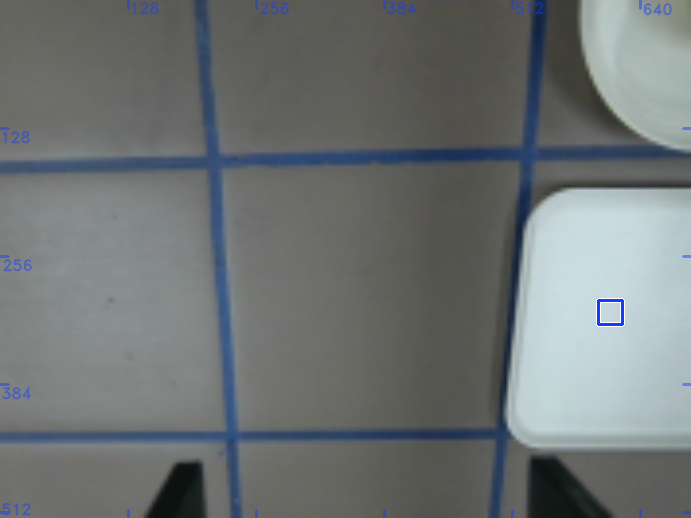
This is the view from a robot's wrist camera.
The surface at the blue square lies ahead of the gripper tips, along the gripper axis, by 27.9 centimetres.
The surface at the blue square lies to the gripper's right.
